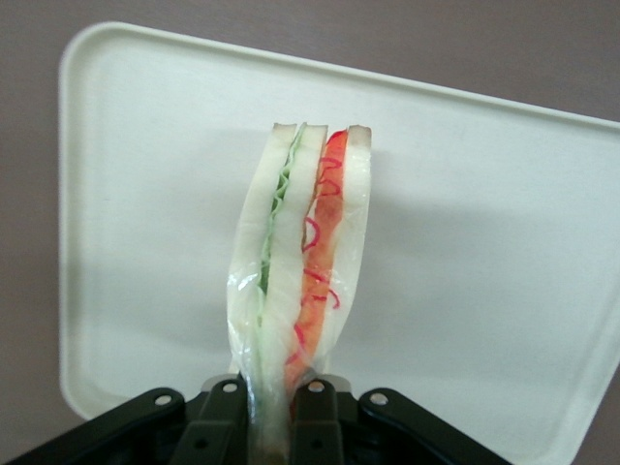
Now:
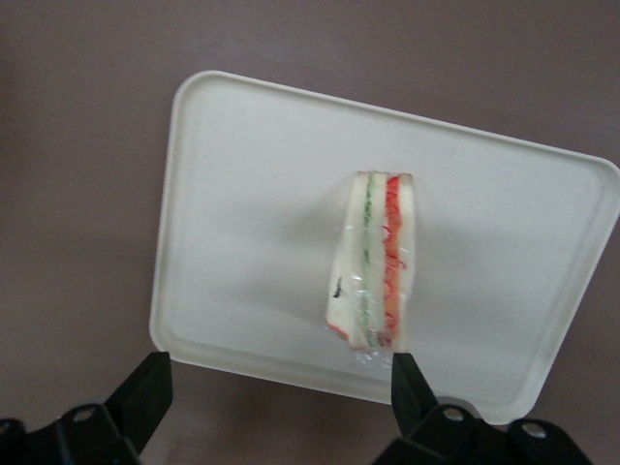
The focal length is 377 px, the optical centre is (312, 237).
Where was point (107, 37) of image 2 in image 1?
out of view
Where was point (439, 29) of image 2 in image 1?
out of view
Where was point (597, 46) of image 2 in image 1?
out of view
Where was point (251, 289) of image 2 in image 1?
[197, 326]
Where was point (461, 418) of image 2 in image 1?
on the gripper
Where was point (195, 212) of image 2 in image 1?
[111, 227]
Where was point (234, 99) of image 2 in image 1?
[152, 66]
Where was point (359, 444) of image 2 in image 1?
out of view
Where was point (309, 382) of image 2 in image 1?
hidden
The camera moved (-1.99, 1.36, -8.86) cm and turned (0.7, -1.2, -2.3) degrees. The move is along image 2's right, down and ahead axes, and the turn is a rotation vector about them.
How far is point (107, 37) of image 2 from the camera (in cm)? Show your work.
Same point in image 1: out of view, so can't triangulate
Estimated depth: about 29.7 cm
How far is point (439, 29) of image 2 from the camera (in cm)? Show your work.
Same point in image 1: out of view, so can't triangulate
Estimated depth: about 29.0 cm
